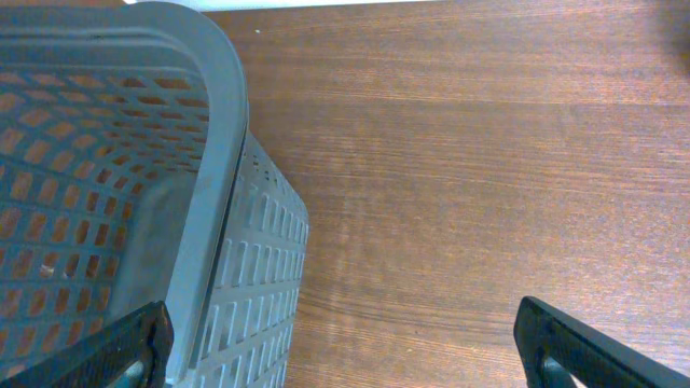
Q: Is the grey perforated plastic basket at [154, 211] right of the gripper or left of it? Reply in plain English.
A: Left, judging by the image.
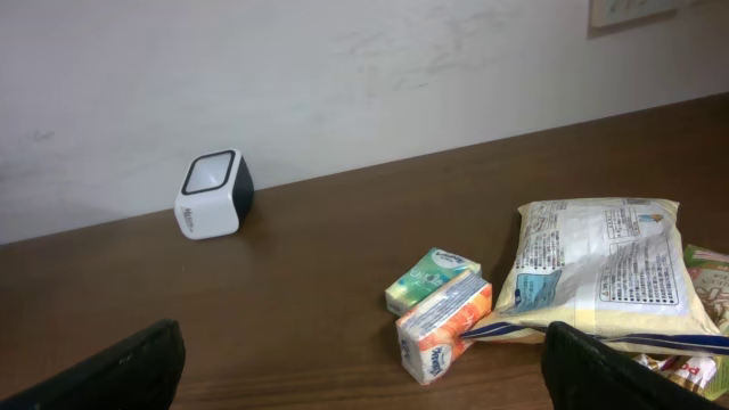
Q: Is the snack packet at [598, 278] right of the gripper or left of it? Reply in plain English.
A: Right, judging by the image.
